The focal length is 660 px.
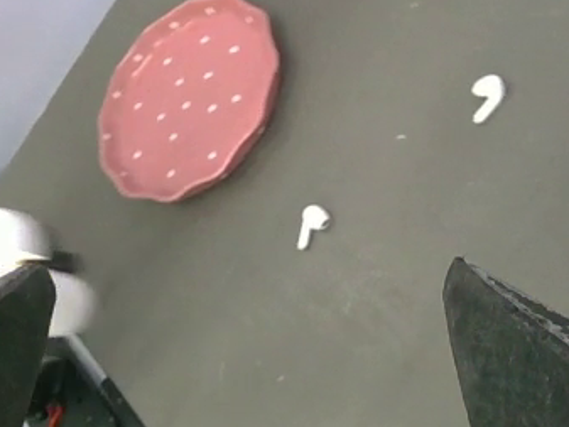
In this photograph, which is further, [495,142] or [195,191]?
[195,191]

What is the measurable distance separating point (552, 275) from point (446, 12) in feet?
0.67

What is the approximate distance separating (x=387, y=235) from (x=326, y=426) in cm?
12.9

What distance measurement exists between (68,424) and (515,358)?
0.50 meters

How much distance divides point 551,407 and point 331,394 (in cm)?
34.3

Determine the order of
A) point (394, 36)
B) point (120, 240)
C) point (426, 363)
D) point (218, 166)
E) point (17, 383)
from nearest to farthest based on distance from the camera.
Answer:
1. point (17, 383)
2. point (426, 363)
3. point (394, 36)
4. point (218, 166)
5. point (120, 240)

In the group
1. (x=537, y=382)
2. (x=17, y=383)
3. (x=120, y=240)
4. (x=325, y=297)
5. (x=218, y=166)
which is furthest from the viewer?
(x=120, y=240)

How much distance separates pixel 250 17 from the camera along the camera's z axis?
1.830ft

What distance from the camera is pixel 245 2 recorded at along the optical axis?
0.56m

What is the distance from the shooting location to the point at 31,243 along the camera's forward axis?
0.23 metres

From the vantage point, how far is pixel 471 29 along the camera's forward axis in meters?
0.46

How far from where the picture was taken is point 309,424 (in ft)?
1.42

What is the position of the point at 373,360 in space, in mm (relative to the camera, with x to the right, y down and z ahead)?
(56, 92, 422)

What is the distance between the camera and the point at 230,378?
1.562 ft

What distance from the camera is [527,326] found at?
10.7cm

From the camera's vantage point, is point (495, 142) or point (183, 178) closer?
point (495, 142)

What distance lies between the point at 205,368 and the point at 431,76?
0.27m

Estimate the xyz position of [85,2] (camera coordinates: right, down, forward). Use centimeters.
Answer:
(-22.9, -24.2, 74.2)

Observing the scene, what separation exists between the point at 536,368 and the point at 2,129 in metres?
0.76

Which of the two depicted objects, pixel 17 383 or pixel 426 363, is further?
pixel 426 363

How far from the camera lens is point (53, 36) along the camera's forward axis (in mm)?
739

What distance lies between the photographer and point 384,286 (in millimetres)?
434

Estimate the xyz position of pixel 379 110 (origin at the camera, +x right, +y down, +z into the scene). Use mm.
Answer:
(68, -75, 478)
